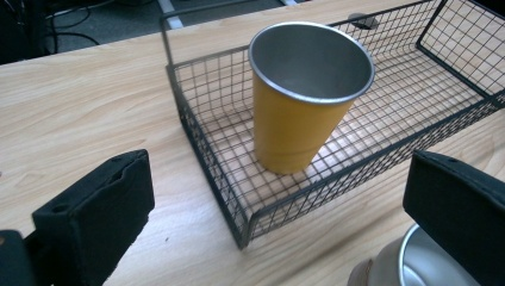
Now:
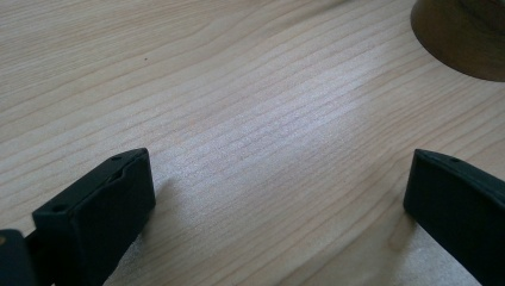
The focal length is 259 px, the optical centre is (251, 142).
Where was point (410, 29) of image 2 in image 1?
out of view
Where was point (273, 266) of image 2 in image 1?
out of view
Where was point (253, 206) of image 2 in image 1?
out of view
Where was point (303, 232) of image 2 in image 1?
out of view
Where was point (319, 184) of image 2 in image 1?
out of view
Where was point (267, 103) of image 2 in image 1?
out of view
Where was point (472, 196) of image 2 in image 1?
on the gripper
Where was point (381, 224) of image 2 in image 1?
out of view
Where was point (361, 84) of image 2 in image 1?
out of view
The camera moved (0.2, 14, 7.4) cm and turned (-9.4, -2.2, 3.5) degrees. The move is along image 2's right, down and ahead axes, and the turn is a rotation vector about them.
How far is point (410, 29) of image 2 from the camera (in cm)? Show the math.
Match in image 1: out of view, so can't triangulate
Depth by eye ≈ 13.3 cm
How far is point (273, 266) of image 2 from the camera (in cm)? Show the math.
Match in image 1: out of view, so can't triangulate
Depth by eye ≈ 8.7 cm
